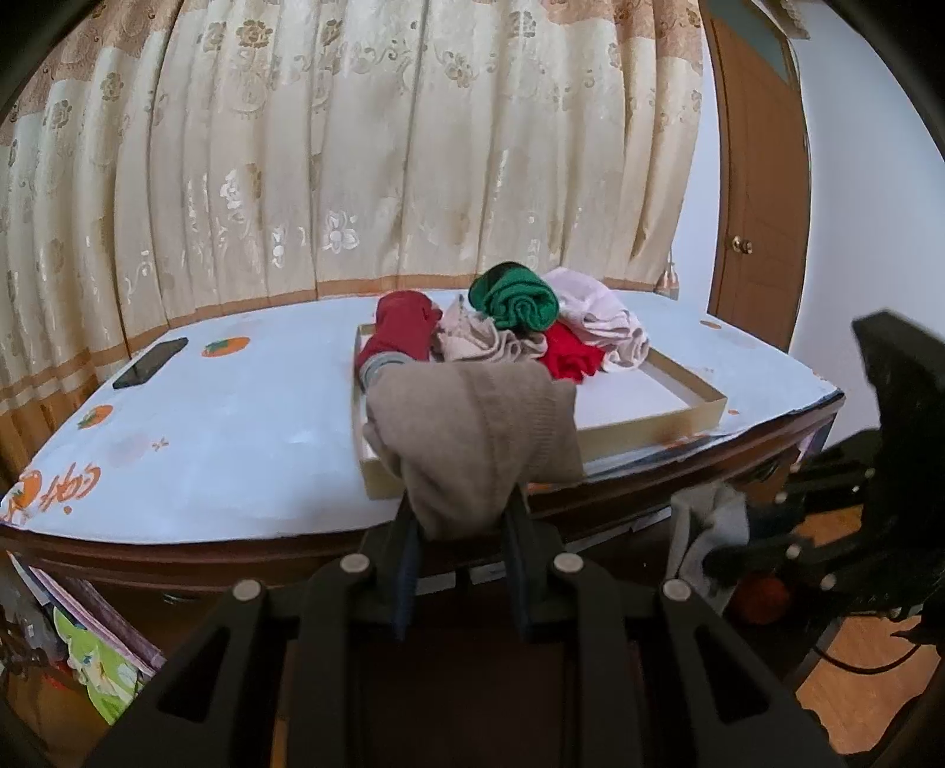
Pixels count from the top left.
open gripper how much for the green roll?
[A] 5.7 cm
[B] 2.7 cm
A
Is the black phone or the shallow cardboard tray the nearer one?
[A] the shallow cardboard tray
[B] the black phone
A
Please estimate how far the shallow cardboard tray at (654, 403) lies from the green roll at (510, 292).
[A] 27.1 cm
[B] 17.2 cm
B
